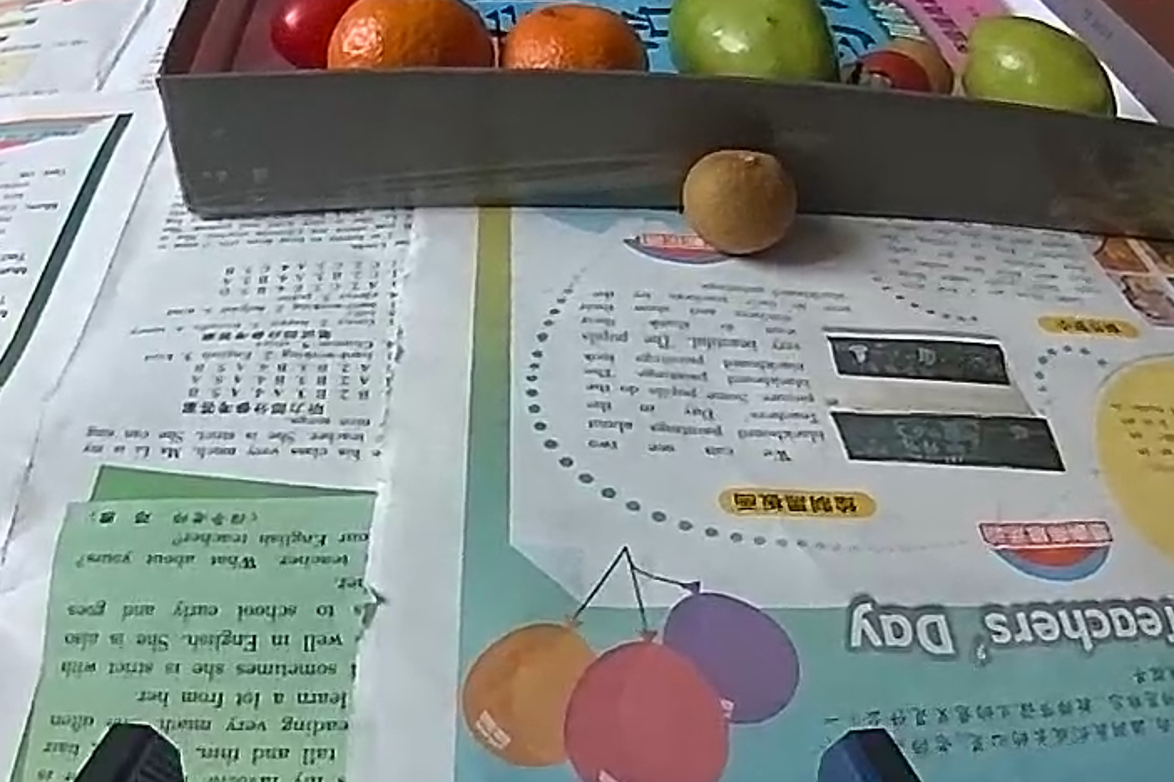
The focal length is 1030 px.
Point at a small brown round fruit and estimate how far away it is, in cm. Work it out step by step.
Position in the image: (741, 199)
Edge pixels: (739, 149), (739, 256)
Apparent size = 256 − 149 = 107 px
True size ≈ 2.6 cm
Distance = focal length × true size ÷ apparent size = 1030 × 2.6 ÷ 107 = 25.0 cm
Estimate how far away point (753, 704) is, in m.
0.163
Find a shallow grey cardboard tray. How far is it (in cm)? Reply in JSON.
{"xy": [663, 152], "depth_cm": 24.6}
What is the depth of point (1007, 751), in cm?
15.6
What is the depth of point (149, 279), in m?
0.237
